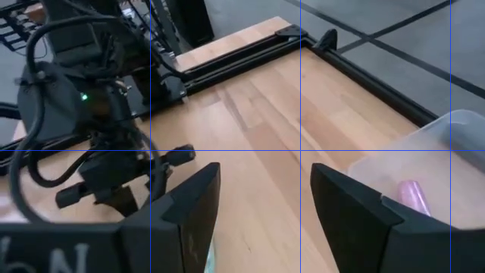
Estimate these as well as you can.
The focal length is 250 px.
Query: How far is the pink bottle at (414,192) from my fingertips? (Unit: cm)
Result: Approximately 29.8 cm.
